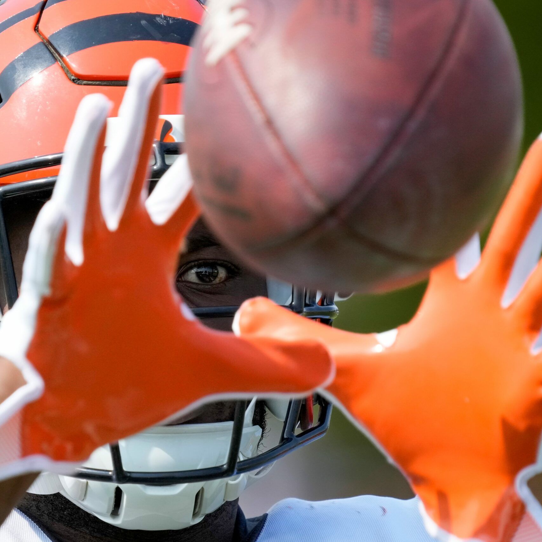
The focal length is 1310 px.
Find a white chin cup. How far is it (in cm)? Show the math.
Location: (162, 460)
Opposite edges: (28, 491), (256, 452)
Span in pixels = sqrt((256 - 28)^2 + (491 - 452)^2) = 231 px
Physical span: about 14.3 cm
Distance from the camera = focal length * physical span / span in pixels = 1310 * 14.3 / 231 = 81.1 cm
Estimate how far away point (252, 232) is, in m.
0.63
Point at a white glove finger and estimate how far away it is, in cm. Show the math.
Location: (79, 170)
Opposite edges: (67, 257), (92, 94)
Span in pixels = sqrt((92 - 67)^2 + (257 - 94)^2) = 165 px
Physical span: about 7.8 cm
Distance from the camera = focal length * physical span / span in pixels = 1310 * 7.8 / 165 = 61.9 cm
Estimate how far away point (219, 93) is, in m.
0.64
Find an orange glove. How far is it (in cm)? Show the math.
Location: (84, 299)
Opposite edges: (71, 471), (163, 68)
Span in pixels = sqrt((163 - 71)^2 + (471 - 68)^2) = 413 px
Physical span: about 20.3 cm
Distance from the camera = focal length * physical span / span in pixels = 1310 * 20.3 / 413 = 64.4 cm
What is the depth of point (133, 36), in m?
0.86
